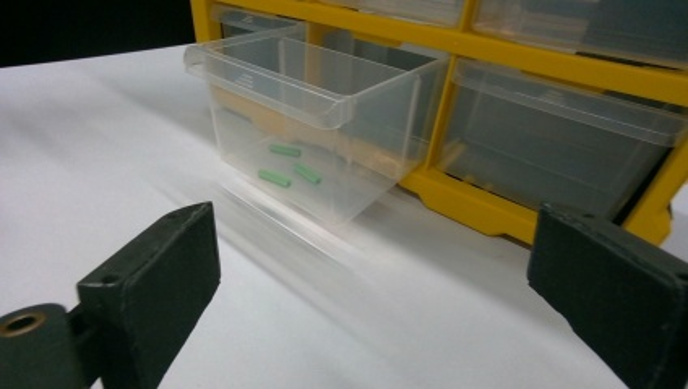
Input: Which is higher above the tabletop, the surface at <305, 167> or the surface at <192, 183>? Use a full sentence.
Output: The one that's higher is the surface at <305, 167>.
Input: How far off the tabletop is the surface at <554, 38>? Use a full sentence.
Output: Measured up from the tabletop, the surface at <554, 38> is at 12.4 centimeters.
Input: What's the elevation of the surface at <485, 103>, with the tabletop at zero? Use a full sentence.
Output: The surface at <485, 103> is 8.2 centimeters above the tabletop.
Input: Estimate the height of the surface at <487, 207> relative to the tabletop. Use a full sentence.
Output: Measured up from the tabletop, the surface at <487, 207> is at 2.2 centimeters.
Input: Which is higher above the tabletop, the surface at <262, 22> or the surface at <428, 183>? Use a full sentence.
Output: Of the surface at <262, 22> and the surface at <428, 183>, the surface at <262, 22> is higher.
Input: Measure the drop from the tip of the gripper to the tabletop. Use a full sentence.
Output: To bring its tips level with the tabletop, the hand must descend 8.6 centimeters.
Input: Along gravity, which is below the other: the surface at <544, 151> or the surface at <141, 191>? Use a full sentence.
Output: The one that's lower is the surface at <141, 191>.
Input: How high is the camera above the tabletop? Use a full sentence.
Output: The camera is 15.5 centimeters above the tabletop.
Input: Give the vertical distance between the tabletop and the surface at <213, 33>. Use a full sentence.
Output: The surface at <213, 33> is 7.8 centimeters above the tabletop.
